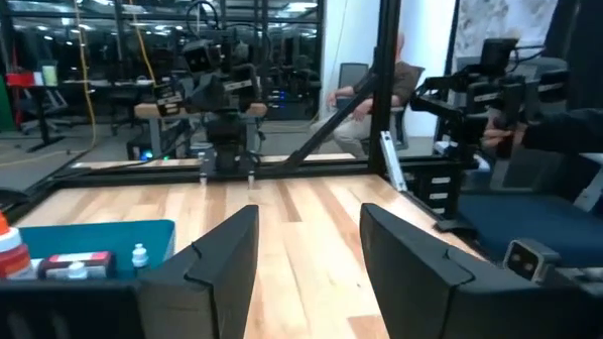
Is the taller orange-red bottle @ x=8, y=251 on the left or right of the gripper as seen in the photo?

Left.

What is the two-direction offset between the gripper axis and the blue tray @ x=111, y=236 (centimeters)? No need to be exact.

23 centimeters left; 17 centimeters down.

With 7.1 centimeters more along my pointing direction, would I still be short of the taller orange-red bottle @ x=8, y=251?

Yes.

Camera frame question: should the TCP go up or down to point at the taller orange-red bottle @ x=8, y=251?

Down.

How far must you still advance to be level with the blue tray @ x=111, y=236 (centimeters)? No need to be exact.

26 centimeters.

